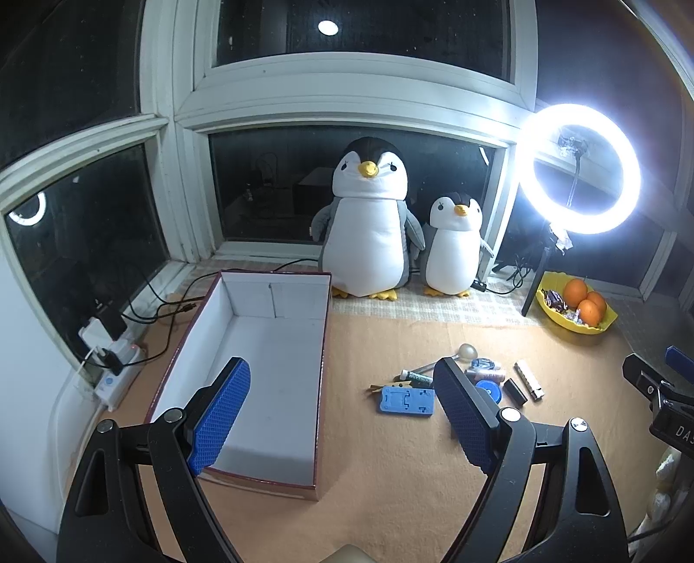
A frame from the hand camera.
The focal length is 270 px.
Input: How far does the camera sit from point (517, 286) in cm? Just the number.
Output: 52.5
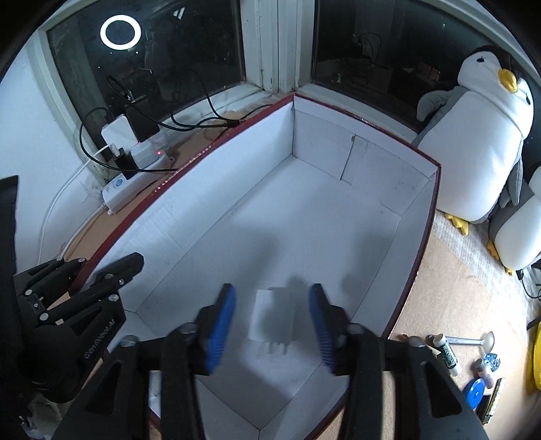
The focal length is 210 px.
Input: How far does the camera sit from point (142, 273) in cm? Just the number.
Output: 17.2
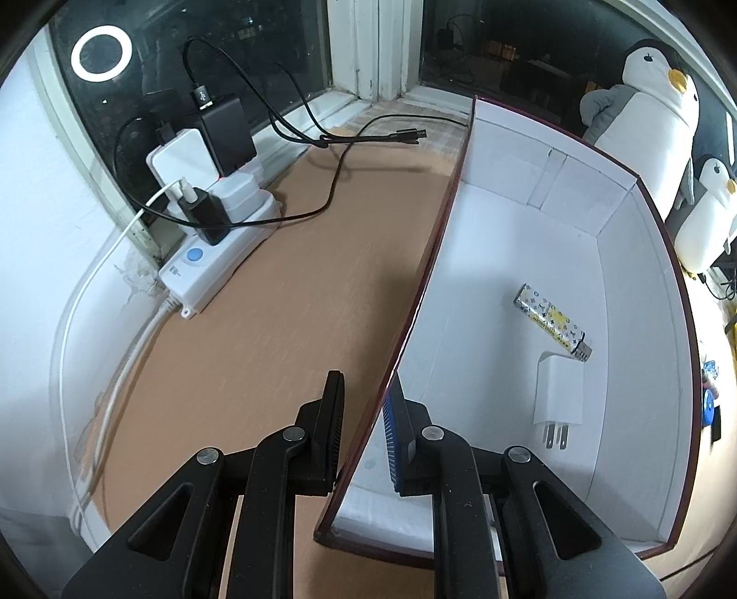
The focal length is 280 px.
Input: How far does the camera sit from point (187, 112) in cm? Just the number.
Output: 15.1
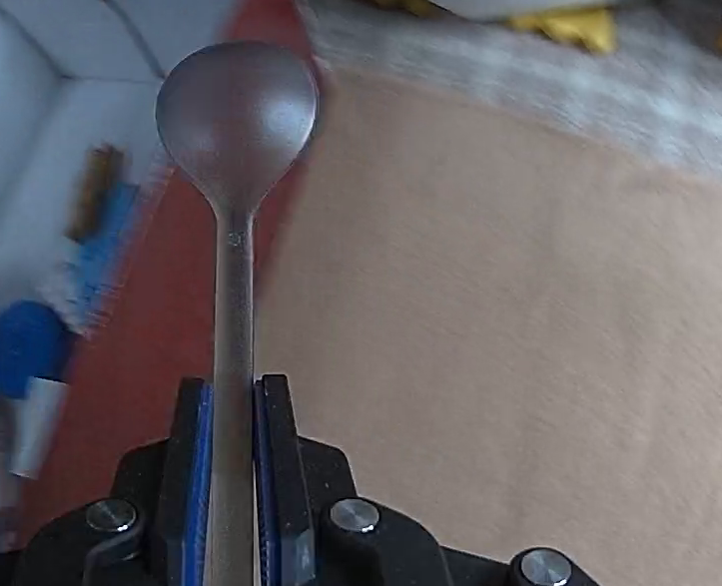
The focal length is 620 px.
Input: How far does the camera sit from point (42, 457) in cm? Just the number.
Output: 15.0
